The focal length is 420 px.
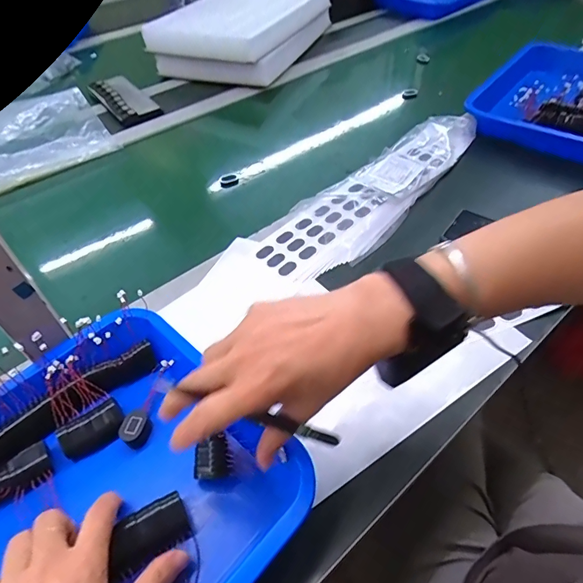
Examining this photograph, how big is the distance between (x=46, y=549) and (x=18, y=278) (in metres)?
0.20

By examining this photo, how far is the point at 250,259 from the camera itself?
1.715 ft

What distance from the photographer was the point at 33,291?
359mm

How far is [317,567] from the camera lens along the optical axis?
0.37 metres

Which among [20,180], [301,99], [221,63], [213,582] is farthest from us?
[301,99]

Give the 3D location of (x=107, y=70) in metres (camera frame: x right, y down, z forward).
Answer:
(-0.398, -0.479, 0.908)

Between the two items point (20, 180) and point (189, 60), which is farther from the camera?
point (189, 60)

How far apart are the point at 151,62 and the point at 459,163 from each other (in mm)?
678

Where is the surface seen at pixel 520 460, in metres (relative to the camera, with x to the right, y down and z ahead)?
(0.285, 0.209, 0.520)

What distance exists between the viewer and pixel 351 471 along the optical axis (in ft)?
1.16

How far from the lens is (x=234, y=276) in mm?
507

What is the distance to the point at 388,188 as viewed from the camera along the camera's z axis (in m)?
0.57

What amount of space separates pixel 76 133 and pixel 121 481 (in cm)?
62.3

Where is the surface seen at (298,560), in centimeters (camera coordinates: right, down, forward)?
(0.7, 24.2, 37.7)

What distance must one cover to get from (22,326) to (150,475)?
171 millimetres

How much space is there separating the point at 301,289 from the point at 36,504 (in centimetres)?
31.8

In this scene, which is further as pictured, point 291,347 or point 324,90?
point 324,90

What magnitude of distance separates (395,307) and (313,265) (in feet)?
0.82

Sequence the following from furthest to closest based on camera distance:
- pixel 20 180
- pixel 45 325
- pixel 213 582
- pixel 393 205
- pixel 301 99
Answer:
pixel 301 99 > pixel 20 180 > pixel 393 205 > pixel 45 325 > pixel 213 582

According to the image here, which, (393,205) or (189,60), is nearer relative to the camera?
(393,205)

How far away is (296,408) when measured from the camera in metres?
0.28

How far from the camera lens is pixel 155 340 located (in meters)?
0.41

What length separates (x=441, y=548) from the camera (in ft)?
1.36
